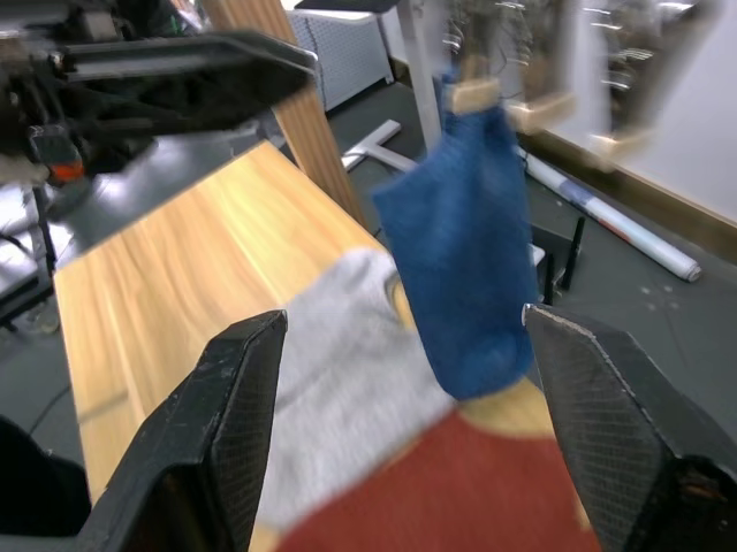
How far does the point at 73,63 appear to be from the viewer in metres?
0.141

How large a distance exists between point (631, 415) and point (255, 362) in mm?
61

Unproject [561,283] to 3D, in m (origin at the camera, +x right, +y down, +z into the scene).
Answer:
(0.435, 0.025, 1.008)

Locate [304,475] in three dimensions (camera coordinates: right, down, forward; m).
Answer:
(-0.041, 0.131, 0.288)

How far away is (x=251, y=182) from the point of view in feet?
1.687

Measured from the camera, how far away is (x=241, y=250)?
44.4 centimetres

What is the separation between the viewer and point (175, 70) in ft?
0.464

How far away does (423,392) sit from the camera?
308 millimetres

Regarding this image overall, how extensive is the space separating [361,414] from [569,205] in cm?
104.4

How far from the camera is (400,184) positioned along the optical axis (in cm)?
19.6

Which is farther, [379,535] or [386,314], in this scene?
[386,314]

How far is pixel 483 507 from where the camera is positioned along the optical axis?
0.851 ft

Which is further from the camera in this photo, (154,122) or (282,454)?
(282,454)

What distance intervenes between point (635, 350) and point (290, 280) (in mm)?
347

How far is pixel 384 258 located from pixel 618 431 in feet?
1.026

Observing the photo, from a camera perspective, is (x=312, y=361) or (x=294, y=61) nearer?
(x=294, y=61)

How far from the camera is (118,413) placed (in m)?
0.361

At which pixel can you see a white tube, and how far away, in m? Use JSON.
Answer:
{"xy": [627, 225], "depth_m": 1.050}
